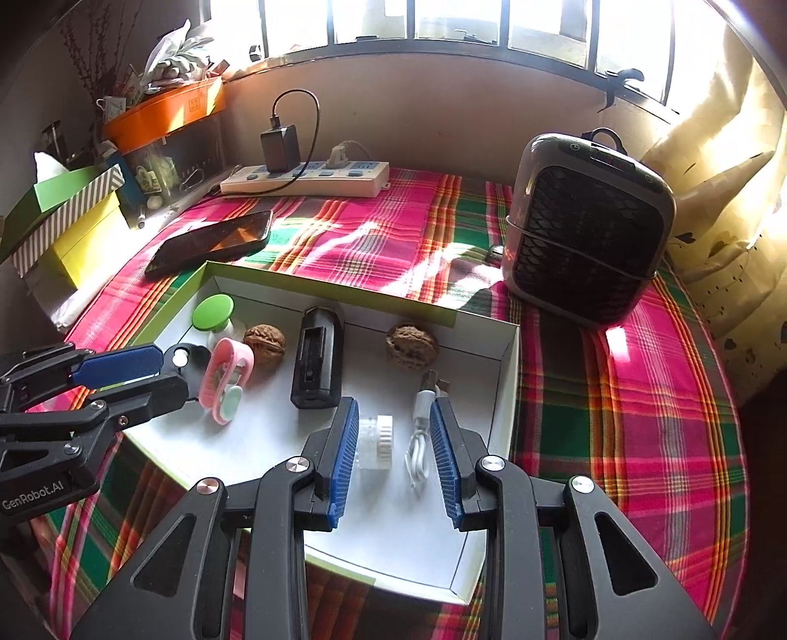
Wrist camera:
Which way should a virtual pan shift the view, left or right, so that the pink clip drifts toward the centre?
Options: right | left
left
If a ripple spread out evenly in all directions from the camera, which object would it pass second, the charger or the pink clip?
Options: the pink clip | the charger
the charger
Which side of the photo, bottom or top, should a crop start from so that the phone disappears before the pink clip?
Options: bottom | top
top
